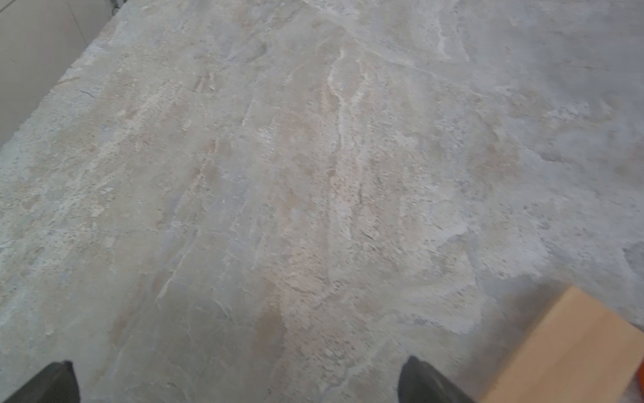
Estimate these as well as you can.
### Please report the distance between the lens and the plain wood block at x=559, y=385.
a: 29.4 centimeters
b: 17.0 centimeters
b

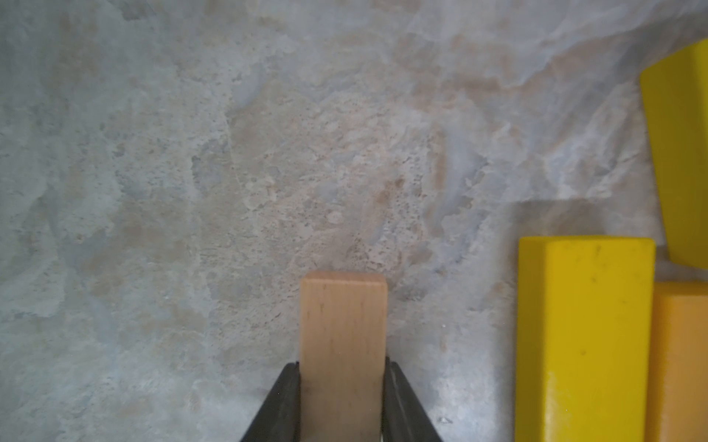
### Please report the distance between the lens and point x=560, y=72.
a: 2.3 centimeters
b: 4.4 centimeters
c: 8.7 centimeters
c

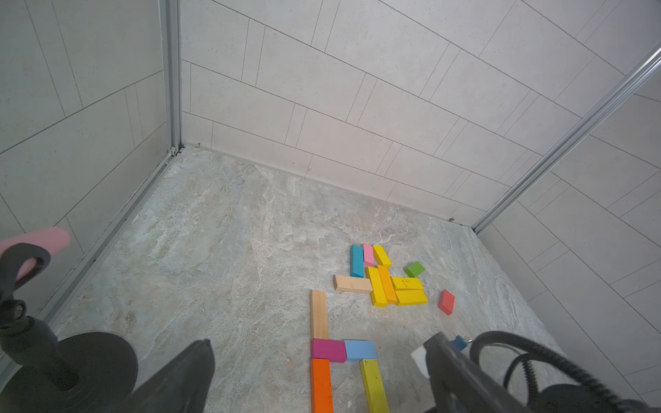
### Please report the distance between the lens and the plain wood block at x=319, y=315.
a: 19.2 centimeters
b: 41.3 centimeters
b

